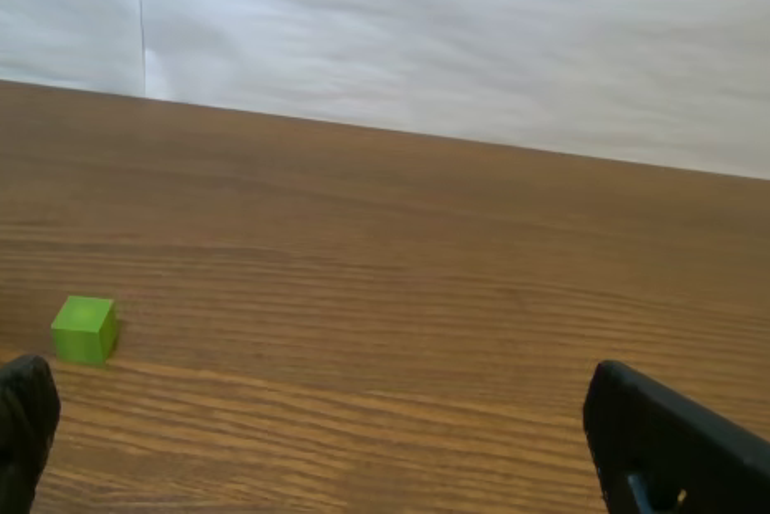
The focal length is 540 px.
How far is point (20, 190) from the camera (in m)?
0.45
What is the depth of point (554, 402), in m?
0.32
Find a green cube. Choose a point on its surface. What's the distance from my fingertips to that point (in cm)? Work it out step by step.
Where the fingertips would meet: at (319, 388), depth ≈ 9.9 cm
Green cube: at (83, 324), depth ≈ 30.2 cm
Forward = object depth − fingertip depth = 30.2 − 9.9 = 20.3 cm
Right of the fingertips ≈ -13.2 cm
Down from the fingertips ≈ 2.7 cm
Total distance = √(forward² + right² + down²) = √(20.3² + (-13.2)² + 2.7²) = 24.4 cm
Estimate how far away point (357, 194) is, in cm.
50.1
